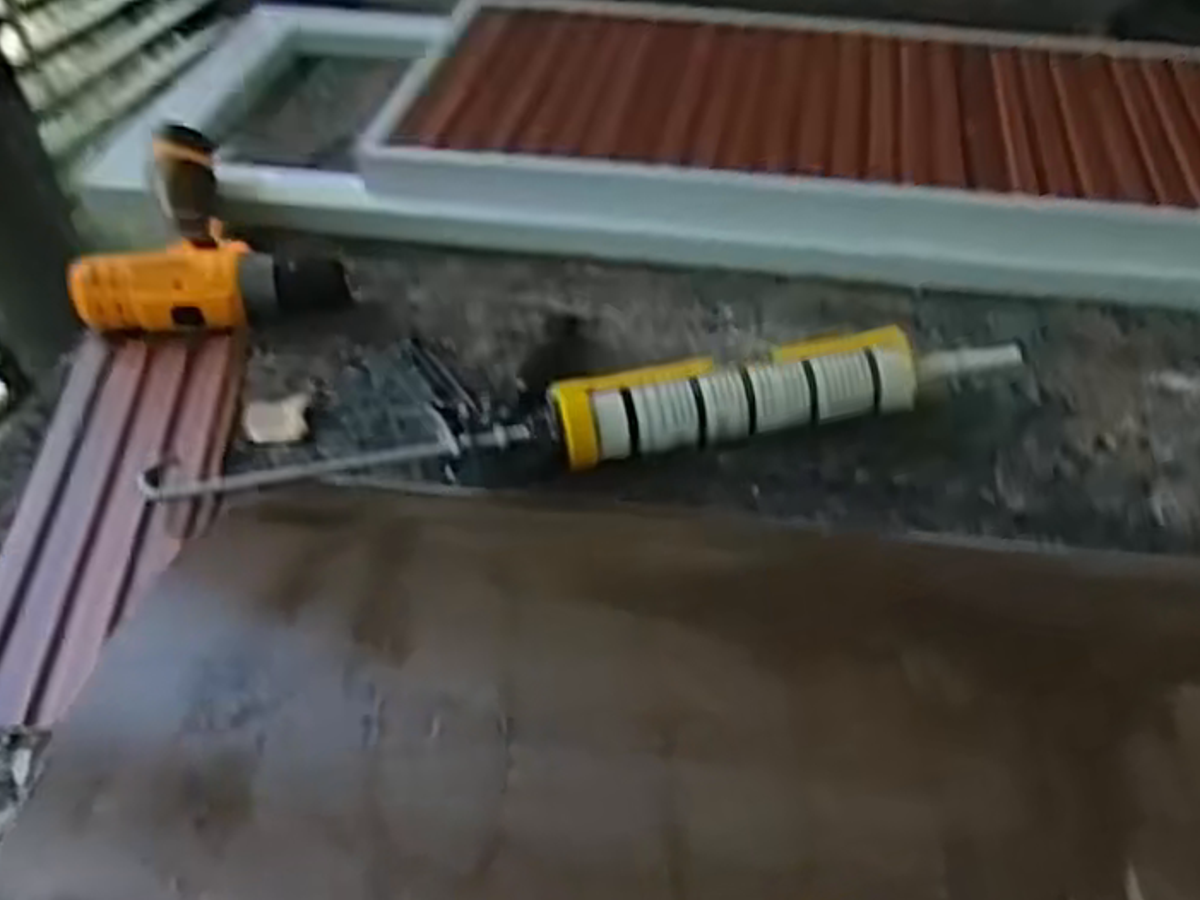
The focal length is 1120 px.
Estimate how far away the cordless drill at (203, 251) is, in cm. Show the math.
Endpoints: (67, 272), (347, 272)
Actual size ≈ 21.8 cm
Size in the image = 347 − 67 = 280 px
Depth = focal length × actual size / size in the image = 1120 × 21.8 / 280 = 87.2 cm
